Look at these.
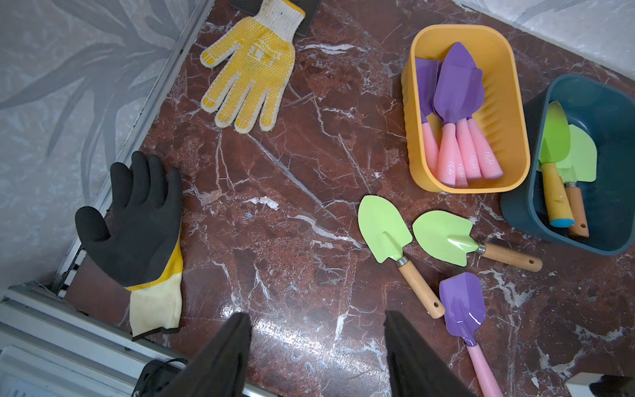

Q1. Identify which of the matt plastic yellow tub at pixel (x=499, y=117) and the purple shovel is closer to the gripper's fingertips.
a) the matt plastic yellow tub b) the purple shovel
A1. b

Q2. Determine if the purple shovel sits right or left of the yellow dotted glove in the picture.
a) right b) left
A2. a

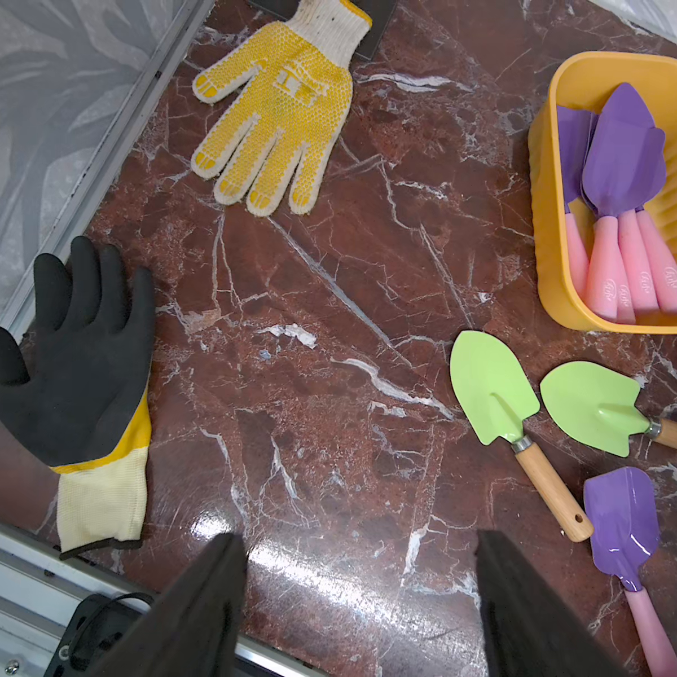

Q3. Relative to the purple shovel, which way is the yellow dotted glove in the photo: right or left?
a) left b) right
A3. a

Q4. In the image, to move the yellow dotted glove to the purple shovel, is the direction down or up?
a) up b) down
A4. b

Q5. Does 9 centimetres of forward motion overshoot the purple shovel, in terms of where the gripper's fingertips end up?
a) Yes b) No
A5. b

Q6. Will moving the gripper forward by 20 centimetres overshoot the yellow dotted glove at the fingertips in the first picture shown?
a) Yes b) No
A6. b

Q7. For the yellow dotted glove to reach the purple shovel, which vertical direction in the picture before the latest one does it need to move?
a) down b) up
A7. a

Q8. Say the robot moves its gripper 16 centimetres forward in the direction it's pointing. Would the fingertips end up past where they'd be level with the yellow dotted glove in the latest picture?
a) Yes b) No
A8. b

